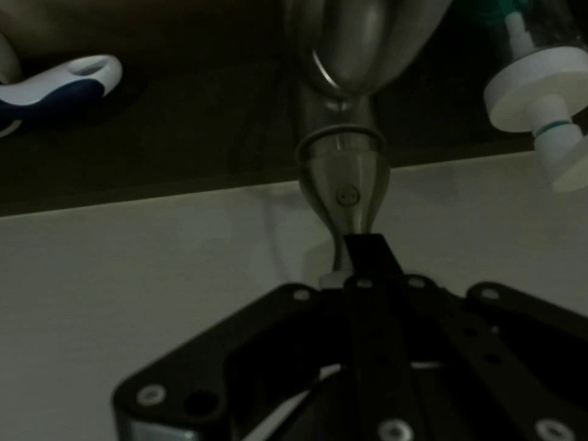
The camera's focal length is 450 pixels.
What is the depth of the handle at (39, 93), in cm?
30.3
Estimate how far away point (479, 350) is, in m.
0.092
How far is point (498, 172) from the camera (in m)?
0.339
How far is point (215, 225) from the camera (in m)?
0.357
